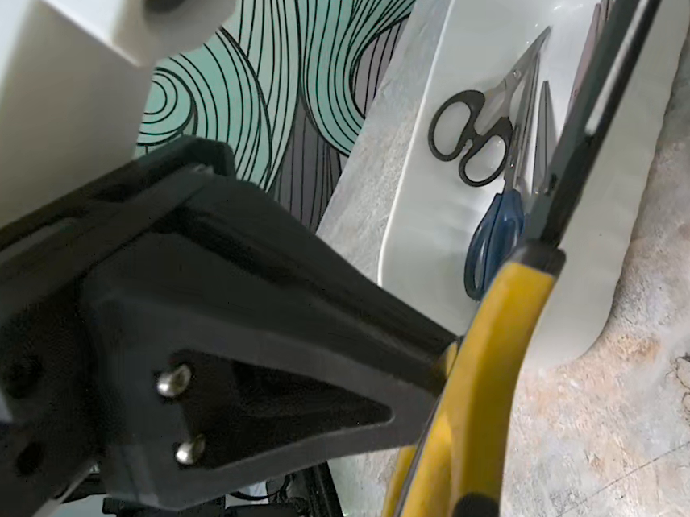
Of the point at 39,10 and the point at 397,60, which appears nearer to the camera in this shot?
the point at 39,10

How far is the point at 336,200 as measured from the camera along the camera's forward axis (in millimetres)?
632

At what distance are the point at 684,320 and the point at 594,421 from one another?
71mm

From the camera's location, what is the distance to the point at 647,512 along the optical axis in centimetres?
22.1

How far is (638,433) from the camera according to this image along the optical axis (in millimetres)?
234

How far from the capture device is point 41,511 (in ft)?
0.470

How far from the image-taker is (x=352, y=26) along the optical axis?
0.623m

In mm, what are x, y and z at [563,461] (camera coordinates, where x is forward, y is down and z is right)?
(274, 103, 116)

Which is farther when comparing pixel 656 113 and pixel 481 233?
pixel 481 233

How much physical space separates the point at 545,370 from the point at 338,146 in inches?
17.21

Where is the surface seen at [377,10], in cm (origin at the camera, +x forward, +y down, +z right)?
(61.6, -25.4, 4.1)

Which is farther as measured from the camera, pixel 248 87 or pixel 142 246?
pixel 248 87

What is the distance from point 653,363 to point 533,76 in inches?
7.95

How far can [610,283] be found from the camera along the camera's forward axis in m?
0.253

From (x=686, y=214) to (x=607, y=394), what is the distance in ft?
0.315

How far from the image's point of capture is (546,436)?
0.288m

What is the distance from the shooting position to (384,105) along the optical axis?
0.571m

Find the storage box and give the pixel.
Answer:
(625,182)
